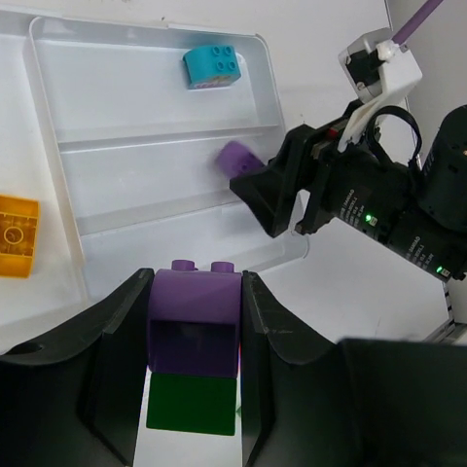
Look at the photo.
As the crow flies, the dark green brick at (192,404) to the yellow-orange brick at (12,233) is 212 millimetres.
In camera coordinates, the yellow-orange brick at (12,233) has a depth of 283 millimetres.
Of the two, the teal brick at (213,66) and the dark green brick at (192,404), the farther is the teal brick.
Edge to edge, the teal brick at (213,66) spans 57 millimetres.
Measured point to point, the teal brick at (213,66) and the held purple brick at (194,326) are 335 millimetres apart.
